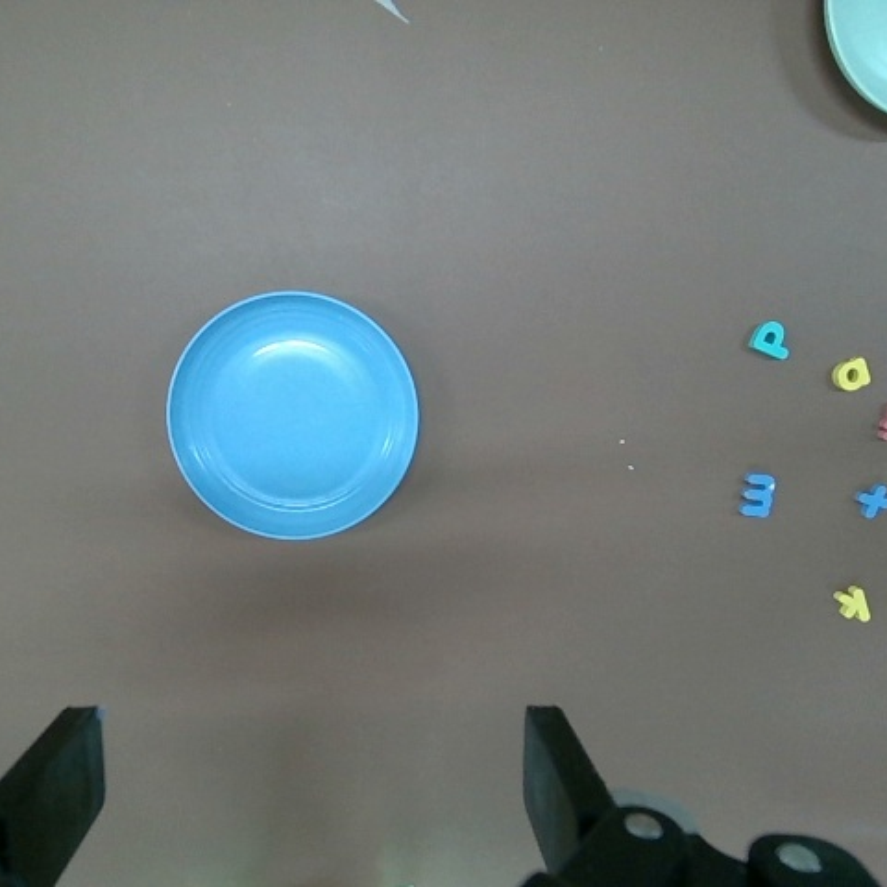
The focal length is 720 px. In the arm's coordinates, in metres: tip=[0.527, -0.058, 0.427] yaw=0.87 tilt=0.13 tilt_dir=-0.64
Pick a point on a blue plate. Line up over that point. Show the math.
Blue plate: at (291, 407)
Spot straight below the gripper: (343, 413)
Gap right in the picture ≈ -0.043 m
Gap up in the picture ≈ 0.006 m
Picture right, in the arm's axes = (cos(yaw), sin(yaw)) = (cos(0.87), sin(0.87)) = (0.645, 0.764)
Picture up, in the arm's axes = (-sin(yaw), cos(yaw)) = (-0.764, 0.645)
Move = gap right * picture right + gap up * picture up = -0.043 * (0.645, 0.764) + 0.006 * (-0.764, 0.645) = (-0.032, -0.029) m
New position = tip + move = (0.527, -0.058) + (-0.032, -0.029) = (0.495, -0.087) m
Length of the move = sqrt((-0.032)^2 + (-0.029)^2) = 0.043 m
Already lined up (within 0.02 m)? 0.043 >= 0.02, so no
